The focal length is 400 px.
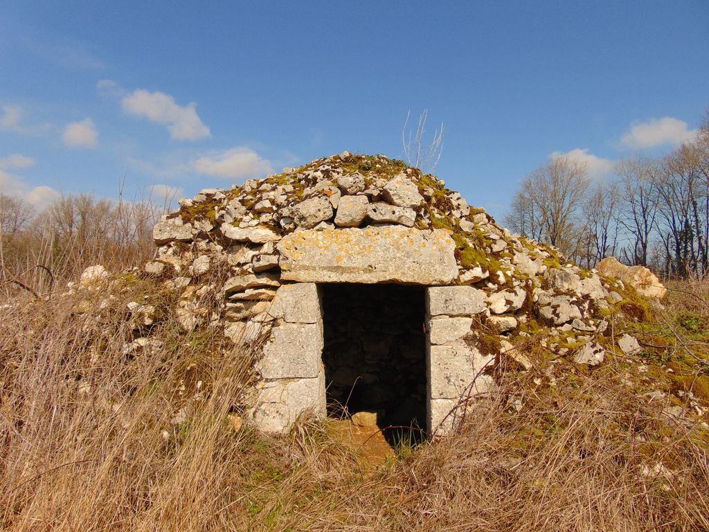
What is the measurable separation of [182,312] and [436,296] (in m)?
2.33

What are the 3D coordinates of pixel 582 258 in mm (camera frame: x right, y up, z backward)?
(10514, 335, -18625)

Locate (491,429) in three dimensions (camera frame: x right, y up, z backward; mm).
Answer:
(1008, -1200, -2963)

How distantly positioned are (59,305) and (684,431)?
4794 mm

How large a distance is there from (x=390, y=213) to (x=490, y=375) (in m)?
1.66

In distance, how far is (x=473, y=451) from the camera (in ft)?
9.31

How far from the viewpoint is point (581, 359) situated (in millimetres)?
3441

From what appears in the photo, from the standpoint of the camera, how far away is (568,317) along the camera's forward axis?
3.81m

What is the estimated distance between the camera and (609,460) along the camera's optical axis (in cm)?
258

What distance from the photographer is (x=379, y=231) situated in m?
3.68

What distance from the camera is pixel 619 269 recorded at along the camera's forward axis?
607 cm

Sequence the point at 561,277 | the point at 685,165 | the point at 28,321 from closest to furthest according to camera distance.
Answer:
the point at 28,321, the point at 561,277, the point at 685,165

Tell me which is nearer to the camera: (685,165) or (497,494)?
(497,494)

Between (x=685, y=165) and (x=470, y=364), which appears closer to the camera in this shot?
(x=470, y=364)

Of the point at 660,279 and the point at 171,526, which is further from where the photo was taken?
the point at 660,279

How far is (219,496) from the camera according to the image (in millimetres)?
2562

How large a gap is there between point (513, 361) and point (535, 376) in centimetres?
20

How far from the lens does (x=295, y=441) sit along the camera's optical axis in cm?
325

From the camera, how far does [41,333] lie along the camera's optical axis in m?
3.24

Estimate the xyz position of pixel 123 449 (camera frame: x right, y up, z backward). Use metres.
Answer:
(-1.44, -1.14, -2.51)

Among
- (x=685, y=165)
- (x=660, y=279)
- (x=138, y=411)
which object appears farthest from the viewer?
(x=685, y=165)

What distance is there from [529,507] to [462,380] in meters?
1.12

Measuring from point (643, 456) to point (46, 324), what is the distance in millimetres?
4602
